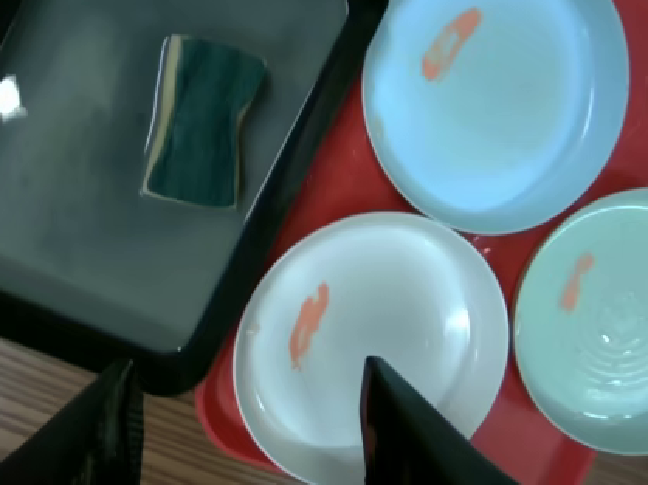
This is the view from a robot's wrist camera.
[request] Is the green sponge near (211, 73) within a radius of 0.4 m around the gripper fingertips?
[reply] yes
